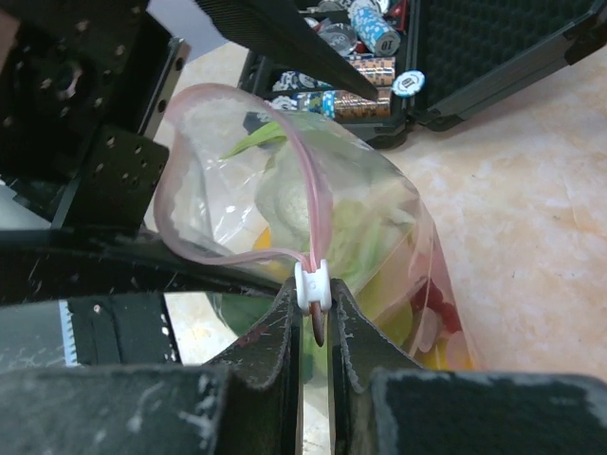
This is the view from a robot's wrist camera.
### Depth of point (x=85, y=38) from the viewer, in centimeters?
12.8

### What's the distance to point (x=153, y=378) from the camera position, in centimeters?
3.4

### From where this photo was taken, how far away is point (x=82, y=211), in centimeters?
15.9

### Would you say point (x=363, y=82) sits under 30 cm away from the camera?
yes

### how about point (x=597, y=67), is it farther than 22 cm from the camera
yes

